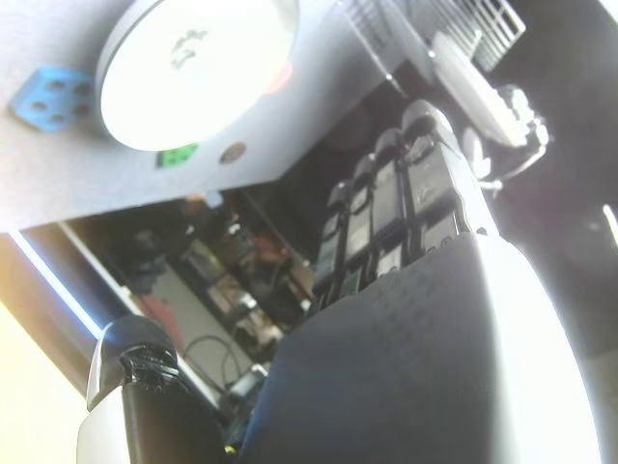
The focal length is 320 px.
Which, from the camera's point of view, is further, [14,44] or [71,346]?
[71,346]

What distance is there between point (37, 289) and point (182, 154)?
11.93 inches

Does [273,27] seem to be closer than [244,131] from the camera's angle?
Yes

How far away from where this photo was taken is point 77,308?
48.2 cm

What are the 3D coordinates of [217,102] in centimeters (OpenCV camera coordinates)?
(-11.3, -14.4, 31.8)

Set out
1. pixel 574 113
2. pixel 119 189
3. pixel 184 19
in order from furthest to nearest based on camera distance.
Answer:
1. pixel 574 113
2. pixel 119 189
3. pixel 184 19

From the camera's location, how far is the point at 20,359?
0.406 meters

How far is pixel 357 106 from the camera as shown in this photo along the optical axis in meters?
0.782

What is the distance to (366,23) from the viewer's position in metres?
0.437

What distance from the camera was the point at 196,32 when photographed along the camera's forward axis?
24.0 centimetres

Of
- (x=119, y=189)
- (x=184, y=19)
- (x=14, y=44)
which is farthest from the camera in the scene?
(x=119, y=189)

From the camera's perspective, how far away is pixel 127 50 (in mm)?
193

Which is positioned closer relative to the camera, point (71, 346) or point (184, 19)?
point (184, 19)

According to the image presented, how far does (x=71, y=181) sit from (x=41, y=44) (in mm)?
152

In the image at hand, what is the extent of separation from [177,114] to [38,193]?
0.459 feet

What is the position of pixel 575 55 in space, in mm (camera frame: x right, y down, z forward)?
(359, -281, 454)

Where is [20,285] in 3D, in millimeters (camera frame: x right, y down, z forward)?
(-436, 54, 436)

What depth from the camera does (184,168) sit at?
1.424ft

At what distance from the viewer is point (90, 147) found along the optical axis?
0.273 metres

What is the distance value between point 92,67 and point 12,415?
43.6cm

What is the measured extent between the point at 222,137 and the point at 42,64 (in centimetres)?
25.6

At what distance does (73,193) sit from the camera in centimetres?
31.1

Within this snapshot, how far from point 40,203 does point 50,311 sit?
0.247 metres
